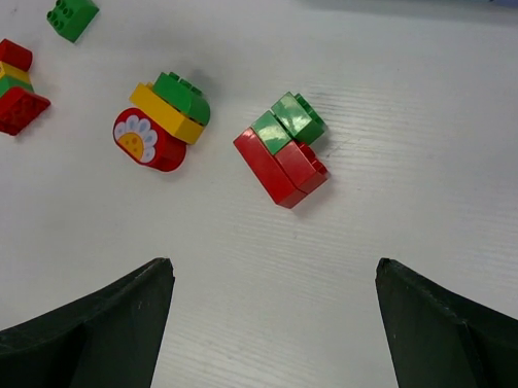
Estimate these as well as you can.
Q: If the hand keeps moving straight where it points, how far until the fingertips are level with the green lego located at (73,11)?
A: 34.5 centimetres.
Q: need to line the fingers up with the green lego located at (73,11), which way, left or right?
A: Left.
